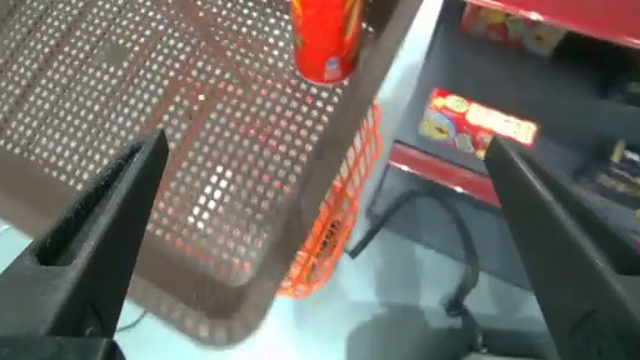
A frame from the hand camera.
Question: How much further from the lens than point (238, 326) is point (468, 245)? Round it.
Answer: 68 centimetres

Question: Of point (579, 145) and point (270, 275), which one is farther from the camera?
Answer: point (579, 145)

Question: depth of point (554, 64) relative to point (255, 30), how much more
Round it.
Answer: 29 centimetres

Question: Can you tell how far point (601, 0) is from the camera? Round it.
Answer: 27 centimetres

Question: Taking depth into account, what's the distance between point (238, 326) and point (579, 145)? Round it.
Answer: 60 centimetres

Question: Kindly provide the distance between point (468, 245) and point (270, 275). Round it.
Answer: 77 centimetres

